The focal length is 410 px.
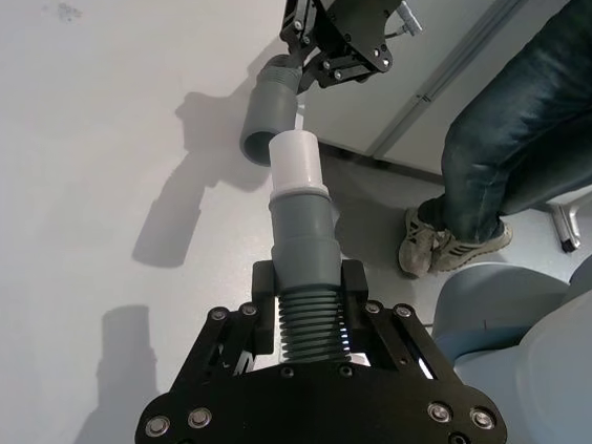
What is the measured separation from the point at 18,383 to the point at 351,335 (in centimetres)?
17.4

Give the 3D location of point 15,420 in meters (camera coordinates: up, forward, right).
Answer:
(-0.096, 0.196, -0.136)

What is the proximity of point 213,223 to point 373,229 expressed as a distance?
123.7 cm

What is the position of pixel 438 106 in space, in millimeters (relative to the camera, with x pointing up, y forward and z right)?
(363, 1306, 448)

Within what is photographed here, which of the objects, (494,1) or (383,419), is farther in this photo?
(494,1)

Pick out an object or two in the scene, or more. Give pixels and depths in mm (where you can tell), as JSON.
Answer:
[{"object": "grey chair", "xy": [525, 332]}, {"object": "socket", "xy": [271, 112], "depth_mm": 233}]

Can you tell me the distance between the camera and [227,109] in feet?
1.123

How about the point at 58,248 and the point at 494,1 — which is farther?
the point at 494,1

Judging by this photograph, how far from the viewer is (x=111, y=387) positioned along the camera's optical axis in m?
0.218

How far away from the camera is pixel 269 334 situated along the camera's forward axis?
154 millimetres

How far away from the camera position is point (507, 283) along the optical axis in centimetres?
46.4

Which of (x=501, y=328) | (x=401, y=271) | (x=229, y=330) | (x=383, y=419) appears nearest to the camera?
(x=383, y=419)

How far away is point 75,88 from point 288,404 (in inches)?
10.83

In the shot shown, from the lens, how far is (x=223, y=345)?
5.60 inches

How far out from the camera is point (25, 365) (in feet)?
0.687

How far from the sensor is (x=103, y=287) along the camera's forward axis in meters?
0.244

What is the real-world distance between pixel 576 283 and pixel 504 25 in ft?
3.015

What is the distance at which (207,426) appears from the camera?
3.99 inches
